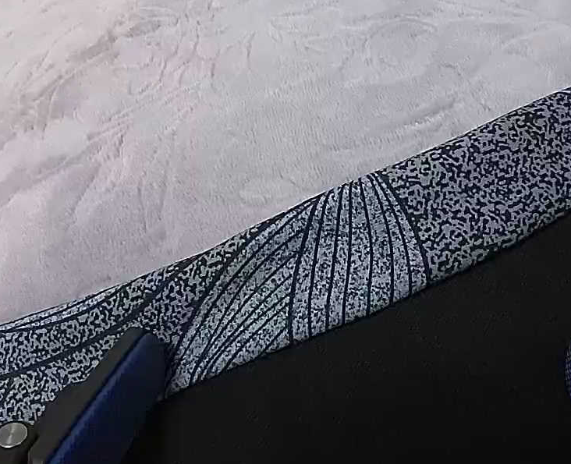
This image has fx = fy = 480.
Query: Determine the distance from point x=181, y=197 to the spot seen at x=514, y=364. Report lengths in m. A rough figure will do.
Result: ~0.11 metres.
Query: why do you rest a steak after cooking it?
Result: So it keeps its juices
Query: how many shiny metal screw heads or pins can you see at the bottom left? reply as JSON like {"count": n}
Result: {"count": 1}
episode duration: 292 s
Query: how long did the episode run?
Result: 292 seconds
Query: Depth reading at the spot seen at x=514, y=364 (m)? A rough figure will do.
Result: ~0.10 metres.
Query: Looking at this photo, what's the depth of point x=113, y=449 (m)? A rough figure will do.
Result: ~0.09 metres.
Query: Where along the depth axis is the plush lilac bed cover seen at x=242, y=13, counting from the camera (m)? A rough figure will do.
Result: ~0.19 metres.
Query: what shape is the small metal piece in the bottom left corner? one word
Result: Round
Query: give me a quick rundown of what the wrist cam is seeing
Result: A pale, plush fabric with a soft embossed texture fills the top of the view. Below it runs a diagonal band of speckled navy and grey fabric with leaf-like line patterns, and the area under that is black. Part of a dark gripper with a blue pad shows at the lower left.
